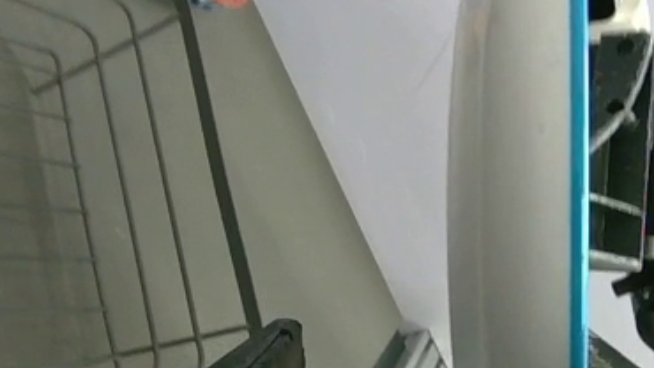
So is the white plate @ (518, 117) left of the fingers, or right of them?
right
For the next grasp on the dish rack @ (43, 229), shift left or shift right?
left
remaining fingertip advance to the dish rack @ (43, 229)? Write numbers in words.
nineteen centimetres
